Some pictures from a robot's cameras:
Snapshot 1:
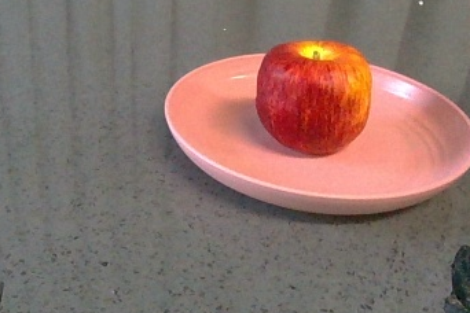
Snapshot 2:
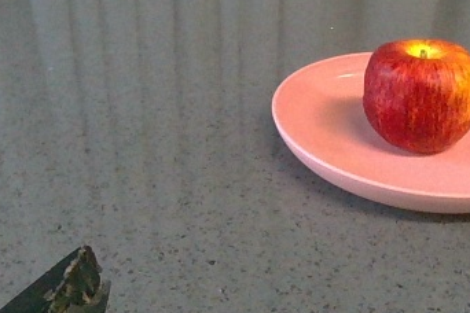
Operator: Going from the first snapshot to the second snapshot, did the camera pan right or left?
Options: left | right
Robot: left
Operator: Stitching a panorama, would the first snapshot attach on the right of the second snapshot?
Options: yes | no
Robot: yes
